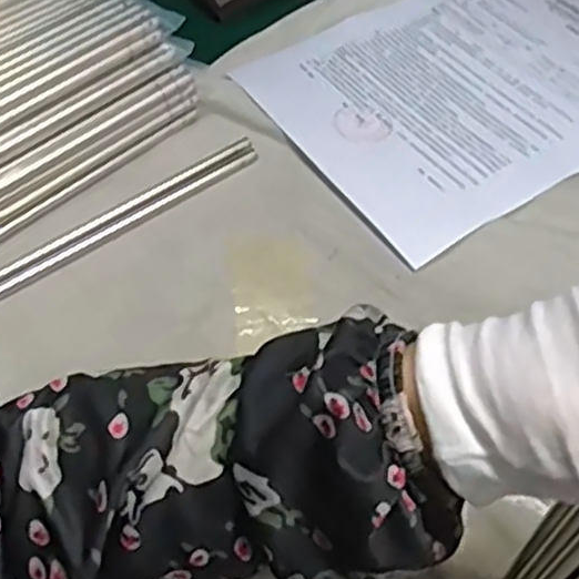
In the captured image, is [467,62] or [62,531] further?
[467,62]

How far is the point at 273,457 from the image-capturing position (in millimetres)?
230

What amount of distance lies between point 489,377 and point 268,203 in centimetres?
27.3

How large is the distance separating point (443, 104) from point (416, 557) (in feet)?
1.164

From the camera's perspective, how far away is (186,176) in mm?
476

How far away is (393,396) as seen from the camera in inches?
8.81

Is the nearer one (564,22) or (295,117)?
(295,117)

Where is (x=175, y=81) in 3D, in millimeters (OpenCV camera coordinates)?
(-73, -134, 477)

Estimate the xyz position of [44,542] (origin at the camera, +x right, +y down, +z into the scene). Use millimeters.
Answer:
(-82, 85, 257)

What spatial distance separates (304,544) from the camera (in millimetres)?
245

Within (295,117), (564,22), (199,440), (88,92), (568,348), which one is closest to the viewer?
(568,348)

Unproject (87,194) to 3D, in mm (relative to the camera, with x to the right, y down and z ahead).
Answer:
(-129, -61, 474)

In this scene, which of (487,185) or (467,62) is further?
(467,62)

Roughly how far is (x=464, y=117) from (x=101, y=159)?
0.797ft

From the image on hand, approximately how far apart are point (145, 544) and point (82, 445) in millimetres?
38

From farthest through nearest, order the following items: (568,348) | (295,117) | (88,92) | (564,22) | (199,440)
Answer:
(564,22)
(295,117)
(88,92)
(199,440)
(568,348)

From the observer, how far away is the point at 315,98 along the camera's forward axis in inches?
20.24

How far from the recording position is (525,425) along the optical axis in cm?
20.1

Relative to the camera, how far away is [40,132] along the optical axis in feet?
1.404

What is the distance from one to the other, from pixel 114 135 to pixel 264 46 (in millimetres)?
157

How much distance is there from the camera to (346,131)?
498 mm

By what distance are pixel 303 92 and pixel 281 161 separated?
6.3cm

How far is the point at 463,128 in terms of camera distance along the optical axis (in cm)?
50.5
